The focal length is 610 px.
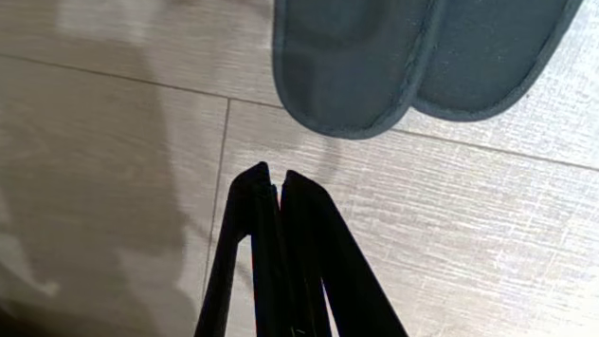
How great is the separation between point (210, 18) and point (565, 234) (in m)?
0.242

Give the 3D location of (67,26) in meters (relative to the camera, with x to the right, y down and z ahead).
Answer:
(-0.133, -0.082, 0.343)

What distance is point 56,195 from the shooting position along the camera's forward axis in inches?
15.68

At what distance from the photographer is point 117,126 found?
37.1 cm

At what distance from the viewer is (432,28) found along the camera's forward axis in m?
0.300

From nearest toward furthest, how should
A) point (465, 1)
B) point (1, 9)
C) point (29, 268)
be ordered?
point (465, 1)
point (1, 9)
point (29, 268)

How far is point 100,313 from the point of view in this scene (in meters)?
0.445

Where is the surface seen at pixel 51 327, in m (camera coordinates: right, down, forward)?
(-0.196, 0.125, 0.456)

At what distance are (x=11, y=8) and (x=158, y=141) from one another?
0.113m

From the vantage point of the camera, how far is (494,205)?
375 mm

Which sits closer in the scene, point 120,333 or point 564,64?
point 564,64

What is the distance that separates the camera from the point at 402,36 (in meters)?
0.303

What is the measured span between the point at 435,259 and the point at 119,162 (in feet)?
0.689

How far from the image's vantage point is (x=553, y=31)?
308mm

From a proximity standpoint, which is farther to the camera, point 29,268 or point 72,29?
point 29,268

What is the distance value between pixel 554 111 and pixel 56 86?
28.3cm

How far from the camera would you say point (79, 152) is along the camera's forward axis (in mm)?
381

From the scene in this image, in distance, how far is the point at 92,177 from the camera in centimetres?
39.0

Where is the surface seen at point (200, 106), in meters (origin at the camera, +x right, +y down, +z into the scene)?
(-0.060, -0.036, 0.361)

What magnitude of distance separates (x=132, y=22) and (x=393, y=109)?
5.94 inches

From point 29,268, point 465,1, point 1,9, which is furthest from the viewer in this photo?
point 29,268

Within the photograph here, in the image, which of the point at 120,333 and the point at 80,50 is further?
the point at 120,333

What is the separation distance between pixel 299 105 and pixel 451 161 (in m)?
0.095
